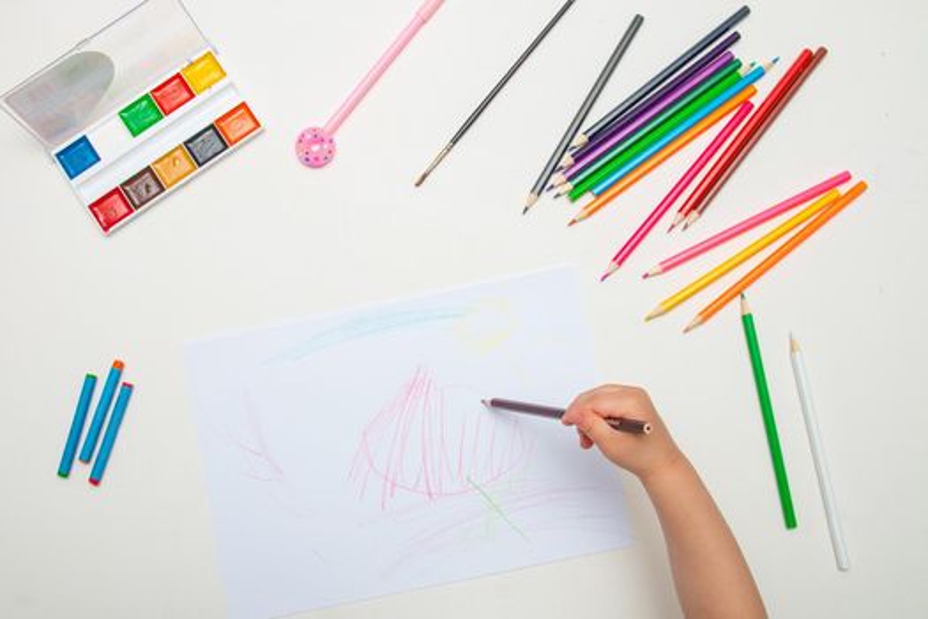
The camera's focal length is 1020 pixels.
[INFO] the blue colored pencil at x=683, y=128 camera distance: 76.2 cm
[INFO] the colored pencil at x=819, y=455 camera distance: 75.7 cm
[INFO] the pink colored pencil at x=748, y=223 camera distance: 76.4 cm
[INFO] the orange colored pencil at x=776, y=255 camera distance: 76.5 cm
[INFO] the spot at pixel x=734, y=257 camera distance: 76.5 cm
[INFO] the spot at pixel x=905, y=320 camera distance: 77.5 cm
